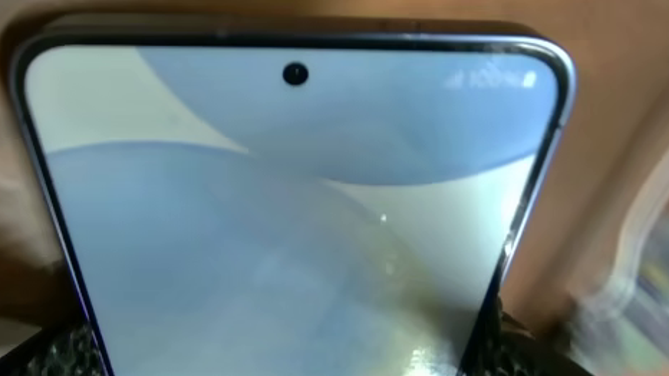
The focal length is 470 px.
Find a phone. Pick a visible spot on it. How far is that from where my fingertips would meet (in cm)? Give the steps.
Where the fingertips would meet: pixel (290, 332), depth ≈ 9.5 cm
Phone: pixel (289, 164), depth ≈ 6.6 cm
Forward = object depth - fingertip depth = 6.6 - 9.5 = -2.9 cm
Right of the fingertips ≈ 0.0 cm
Down from the fingertips ≈ -3.4 cm
Distance = √(forward² + right² + down²) = √((-2.9)² + 0.0² + (-3.4)²) = 4.5 cm
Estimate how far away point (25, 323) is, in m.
0.088
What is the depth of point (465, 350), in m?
0.091
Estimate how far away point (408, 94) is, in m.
0.062
